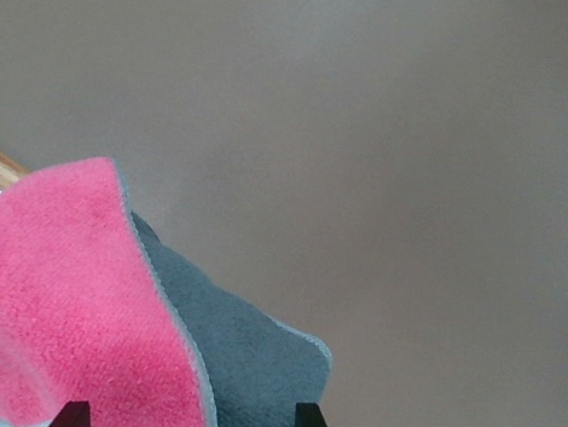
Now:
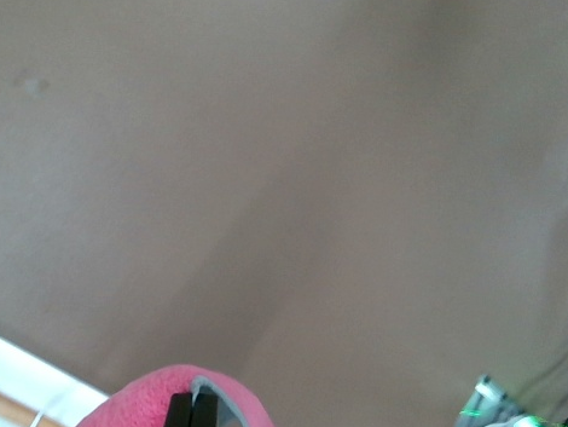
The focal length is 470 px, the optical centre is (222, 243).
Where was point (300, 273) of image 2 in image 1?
[433, 155]
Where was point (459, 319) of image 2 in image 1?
out of view
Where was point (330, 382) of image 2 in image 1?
[493, 300]
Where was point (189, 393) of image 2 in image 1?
on the gripper
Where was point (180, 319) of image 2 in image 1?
[278, 191]
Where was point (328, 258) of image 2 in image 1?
[468, 141]
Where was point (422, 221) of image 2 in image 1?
out of view
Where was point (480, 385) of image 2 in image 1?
out of view
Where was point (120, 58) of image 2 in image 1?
out of view
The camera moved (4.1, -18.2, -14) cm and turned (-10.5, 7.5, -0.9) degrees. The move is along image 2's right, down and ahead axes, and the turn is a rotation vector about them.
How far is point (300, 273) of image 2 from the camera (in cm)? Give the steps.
In image 1: (433, 155)
Lens distortion: small
Without the rotation = (433, 155) rotated by (10.5, -7.5, 0.9) degrees = (373, 71)
Disparity in y = 71 - 273 = -202 px
Pixels from centre = 71 - 243 = -172 px
Depth = (focal length * move down - pixels from centre * move ahead) / disparity = (470 * (-18.2) - (-172) * (-14)) / (-202) = (-8554 - 2408) / (-202) = -10962 / (-202) = 54.3 cm
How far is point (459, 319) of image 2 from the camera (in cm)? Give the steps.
In image 1: out of view, so can't triangulate
Depth by eye: about 61.5 cm
